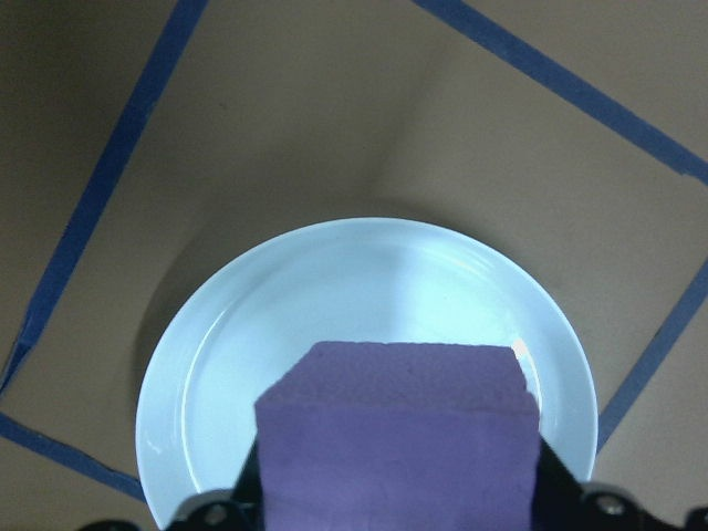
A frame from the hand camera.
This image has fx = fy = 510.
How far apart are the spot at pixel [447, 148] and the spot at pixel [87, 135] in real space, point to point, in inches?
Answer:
5.7 inches
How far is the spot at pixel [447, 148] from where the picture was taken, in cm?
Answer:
21.1 centimeters
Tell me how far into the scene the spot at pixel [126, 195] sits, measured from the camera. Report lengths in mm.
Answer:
208 millimeters
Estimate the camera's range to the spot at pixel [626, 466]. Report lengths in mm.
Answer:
243 millimeters
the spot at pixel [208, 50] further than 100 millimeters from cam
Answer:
Yes
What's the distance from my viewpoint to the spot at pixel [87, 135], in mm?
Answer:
205 millimeters
